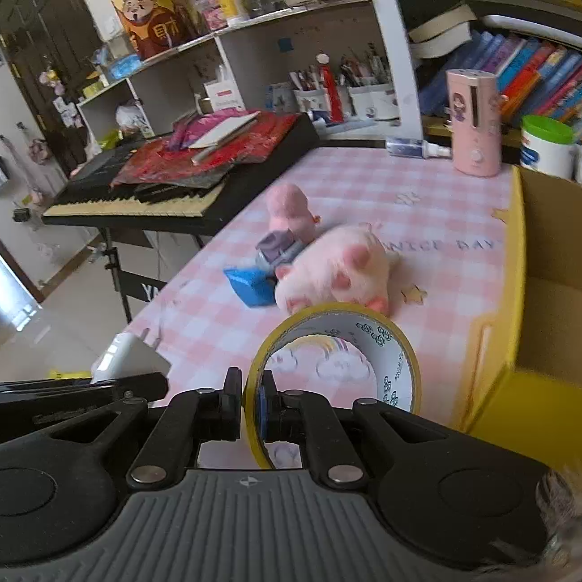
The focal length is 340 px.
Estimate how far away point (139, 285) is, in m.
1.243
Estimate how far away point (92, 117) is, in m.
1.134
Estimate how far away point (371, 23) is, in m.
0.573
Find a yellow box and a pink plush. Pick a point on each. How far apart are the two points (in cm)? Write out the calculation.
Yellow box: pixel (525, 384), depth ~ 10.6 cm
Pink plush: pixel (346, 265), depth ~ 26.7 cm
Gap in the image plane ~ 7.7 cm
Depth gap = 26.7 - 10.6 = 16.1 cm
Straight-line distance = sqrt(gap in the image plane**2 + depth gap**2) = sqrt(7.7**2 + 16.1**2) = 17.8 cm
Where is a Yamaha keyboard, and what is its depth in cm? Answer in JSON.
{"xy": [85, 203], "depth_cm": 87.5}
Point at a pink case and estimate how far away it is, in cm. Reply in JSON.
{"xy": [473, 89], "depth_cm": 31.6}
